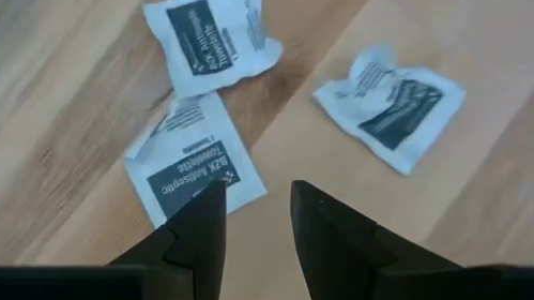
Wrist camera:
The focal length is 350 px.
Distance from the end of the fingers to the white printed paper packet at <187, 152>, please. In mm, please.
51 mm

